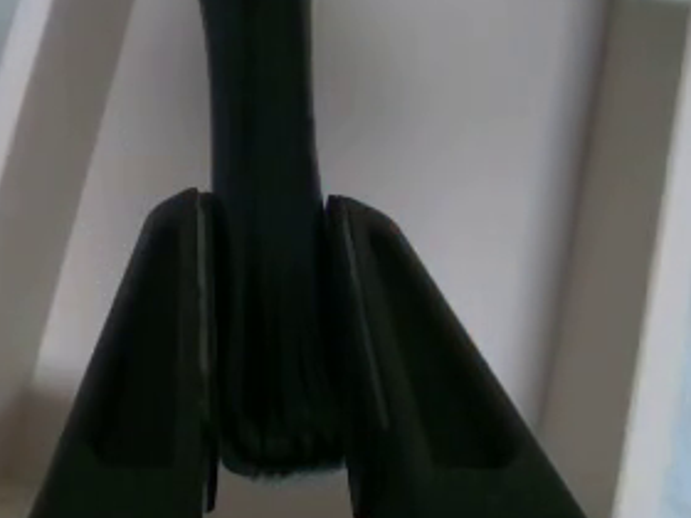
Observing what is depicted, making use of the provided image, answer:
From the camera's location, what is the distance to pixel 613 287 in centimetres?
45.4

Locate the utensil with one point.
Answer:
(250,23)

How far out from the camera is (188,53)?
0.543 m

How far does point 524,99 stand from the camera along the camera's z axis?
538 mm

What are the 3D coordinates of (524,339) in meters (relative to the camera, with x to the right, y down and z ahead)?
(0.107, 0.049, 0.522)

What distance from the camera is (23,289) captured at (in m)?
0.470

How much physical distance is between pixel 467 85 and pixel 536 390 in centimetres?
19.7

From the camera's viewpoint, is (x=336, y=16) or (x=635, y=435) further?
(x=336, y=16)

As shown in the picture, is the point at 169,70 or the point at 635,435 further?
the point at 169,70

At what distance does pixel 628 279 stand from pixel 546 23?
19.6 centimetres

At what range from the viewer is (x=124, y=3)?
21.01 inches

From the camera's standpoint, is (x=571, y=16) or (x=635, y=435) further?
(x=571, y=16)

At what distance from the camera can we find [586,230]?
0.510m

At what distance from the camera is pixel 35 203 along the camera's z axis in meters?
0.467

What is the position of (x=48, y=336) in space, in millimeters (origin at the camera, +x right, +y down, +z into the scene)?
(-198, 52, 515)

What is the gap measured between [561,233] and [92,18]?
323mm

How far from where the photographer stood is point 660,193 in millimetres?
423

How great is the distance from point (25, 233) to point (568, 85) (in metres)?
0.352
